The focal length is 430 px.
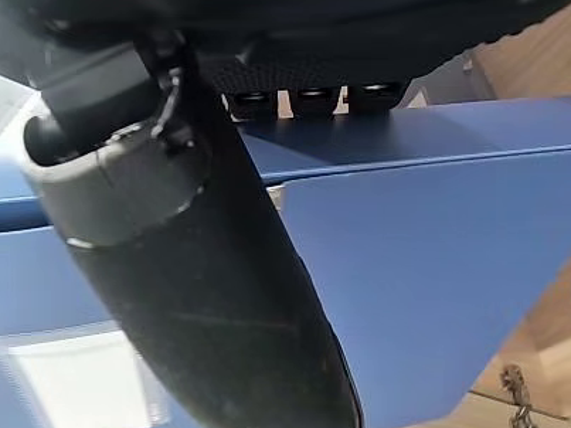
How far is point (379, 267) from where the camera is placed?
5.24 inches

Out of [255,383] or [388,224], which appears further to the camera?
[388,224]

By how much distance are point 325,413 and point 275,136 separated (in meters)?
0.064

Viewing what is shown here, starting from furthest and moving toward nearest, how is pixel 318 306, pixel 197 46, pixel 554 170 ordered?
pixel 554 170
pixel 318 306
pixel 197 46

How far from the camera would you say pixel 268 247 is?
0.068 meters

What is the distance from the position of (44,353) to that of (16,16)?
10.7 centimetres

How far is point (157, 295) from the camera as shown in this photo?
64mm

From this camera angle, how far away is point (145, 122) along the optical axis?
0.055 m

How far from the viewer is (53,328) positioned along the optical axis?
11.9 cm

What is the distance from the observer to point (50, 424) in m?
0.150

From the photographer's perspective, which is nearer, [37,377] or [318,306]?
[318,306]

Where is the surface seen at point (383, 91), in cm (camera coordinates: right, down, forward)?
(2.4, -3.1, 10.8)

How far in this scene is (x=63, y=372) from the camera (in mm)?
132

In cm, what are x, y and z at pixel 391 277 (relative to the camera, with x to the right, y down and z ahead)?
(3.3, 2.0, 13.8)

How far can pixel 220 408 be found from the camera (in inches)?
3.05

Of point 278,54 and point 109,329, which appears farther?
point 109,329

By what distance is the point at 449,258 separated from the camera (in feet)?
0.450

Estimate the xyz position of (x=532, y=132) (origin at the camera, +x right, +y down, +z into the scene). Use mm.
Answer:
(65, -22, 118)

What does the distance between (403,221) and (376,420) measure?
136 mm

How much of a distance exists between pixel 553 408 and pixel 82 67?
0.779 m

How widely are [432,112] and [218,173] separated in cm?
8.1

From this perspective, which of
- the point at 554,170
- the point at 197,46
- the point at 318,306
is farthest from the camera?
the point at 554,170
